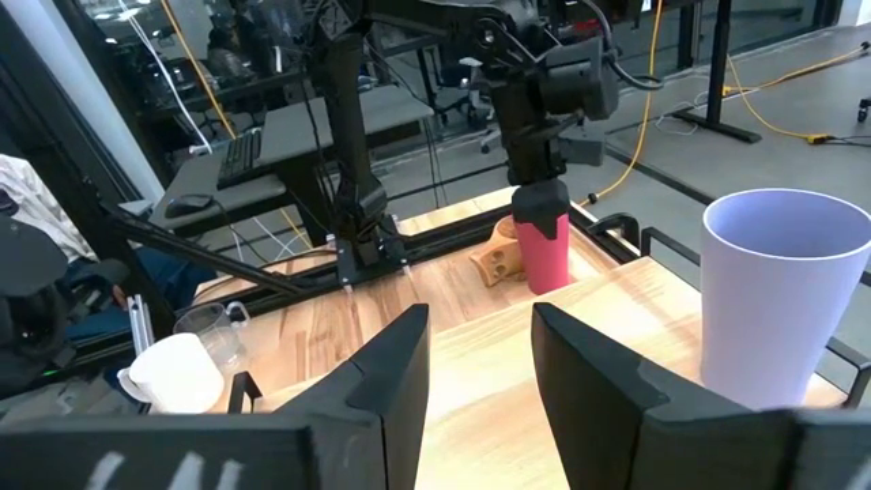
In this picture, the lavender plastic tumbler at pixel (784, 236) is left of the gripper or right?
That's right.

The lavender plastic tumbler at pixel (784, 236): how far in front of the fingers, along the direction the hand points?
That'd be 16.0 cm.

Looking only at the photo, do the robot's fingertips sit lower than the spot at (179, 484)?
No.

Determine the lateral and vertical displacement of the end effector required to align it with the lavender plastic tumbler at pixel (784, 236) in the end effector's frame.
Shift 20.0 cm to the right and 3.4 cm down.

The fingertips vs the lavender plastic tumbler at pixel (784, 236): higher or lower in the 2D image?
The fingertips are lower in the 2D image.

